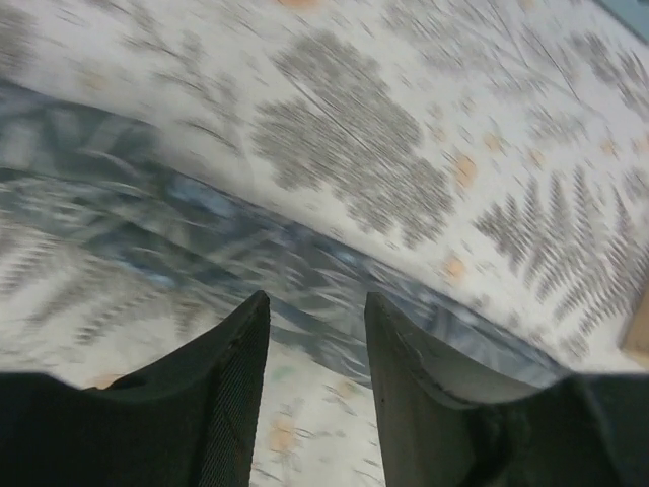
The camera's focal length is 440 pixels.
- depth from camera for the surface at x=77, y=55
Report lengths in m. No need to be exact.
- 0.21 m
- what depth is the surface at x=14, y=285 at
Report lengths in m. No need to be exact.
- 0.19 m
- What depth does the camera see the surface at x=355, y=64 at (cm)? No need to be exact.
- 24 cm
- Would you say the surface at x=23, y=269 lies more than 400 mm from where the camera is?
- no
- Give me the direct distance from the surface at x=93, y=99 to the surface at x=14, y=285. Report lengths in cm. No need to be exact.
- 9 cm
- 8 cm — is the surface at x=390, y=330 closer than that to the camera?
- no
